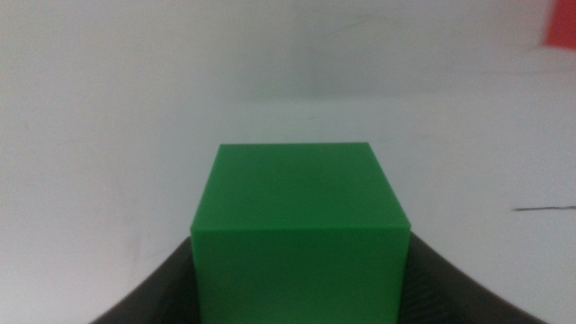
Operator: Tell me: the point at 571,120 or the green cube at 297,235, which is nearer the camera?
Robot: The green cube at 297,235
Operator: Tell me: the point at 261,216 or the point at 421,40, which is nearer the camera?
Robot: The point at 261,216
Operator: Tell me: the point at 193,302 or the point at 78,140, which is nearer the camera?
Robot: The point at 193,302
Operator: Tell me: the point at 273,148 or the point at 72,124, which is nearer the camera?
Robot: The point at 273,148
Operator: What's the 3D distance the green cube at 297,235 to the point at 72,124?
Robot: About 0.135 m
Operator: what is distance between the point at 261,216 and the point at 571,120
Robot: About 0.180 m
